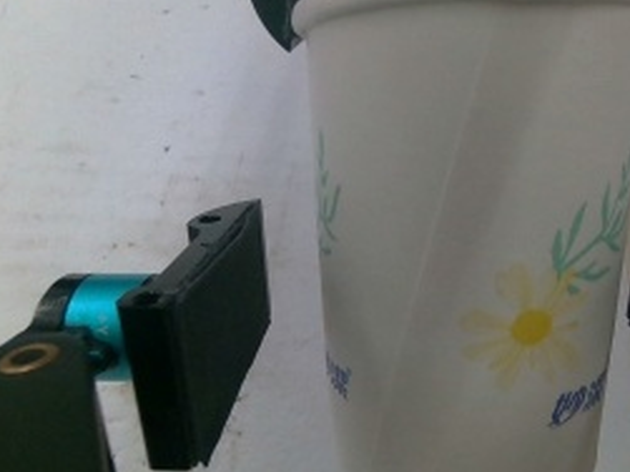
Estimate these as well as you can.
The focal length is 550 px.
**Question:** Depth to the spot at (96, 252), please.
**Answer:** 0.232 m

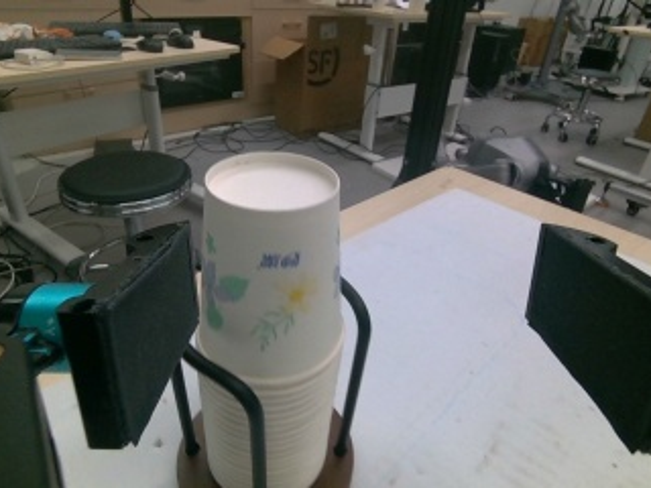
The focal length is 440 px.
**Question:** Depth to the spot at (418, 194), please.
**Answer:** 0.673 m

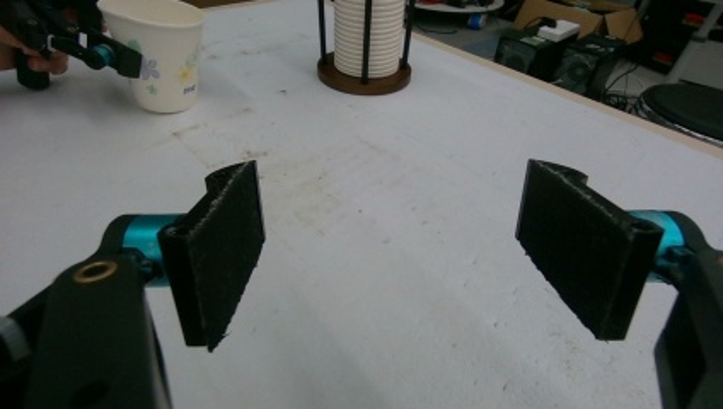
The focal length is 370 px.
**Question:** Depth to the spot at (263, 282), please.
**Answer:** 0.206 m

